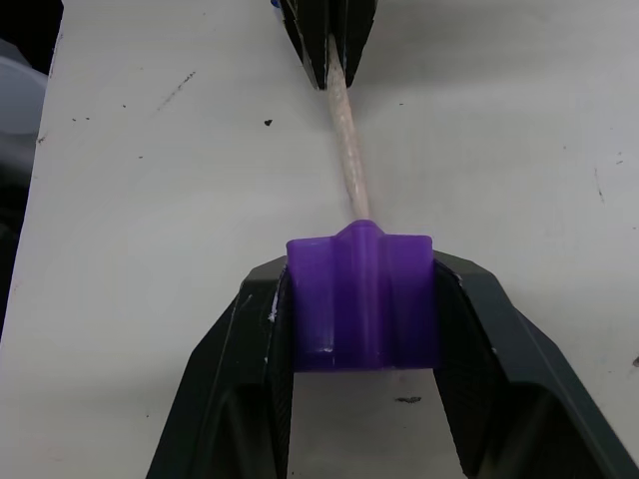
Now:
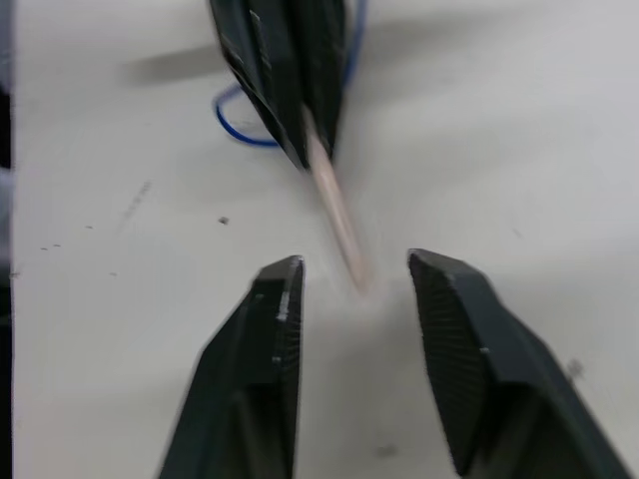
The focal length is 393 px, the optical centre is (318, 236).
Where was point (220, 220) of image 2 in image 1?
[264, 120]
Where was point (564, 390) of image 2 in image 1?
on the gripper
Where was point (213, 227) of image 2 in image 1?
[257, 123]
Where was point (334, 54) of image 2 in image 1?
moved
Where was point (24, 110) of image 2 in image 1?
out of view
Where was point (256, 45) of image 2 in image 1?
out of view
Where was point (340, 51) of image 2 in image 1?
out of view
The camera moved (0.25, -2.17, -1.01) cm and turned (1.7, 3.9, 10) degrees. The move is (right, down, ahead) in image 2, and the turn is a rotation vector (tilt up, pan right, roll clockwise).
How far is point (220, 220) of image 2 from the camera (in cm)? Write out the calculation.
Same point in image 1: (264, 120)
Lens distortion: small
Without the rotation = (264, 120) rotated by (-1.7, -3.9, -10) degrees = (219, 145)
Disparity in y = 145 − 220 = -75 px
Pixels from centre = 145 − 236 = -91 px
Depth = (focal length × move down − pixels from centre × move ahead) / disparity = (393 × (-2.17) − (-91) × (-1.01)) / (-75) = (-852.81 − 91.91) / (-75) = -944.72 / (-75) = 12.6 cm
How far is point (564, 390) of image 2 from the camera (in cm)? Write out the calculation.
Same point in image 1: it moves with the camera, so can't triangulate
Estimated depth ≈ 6.0 cm
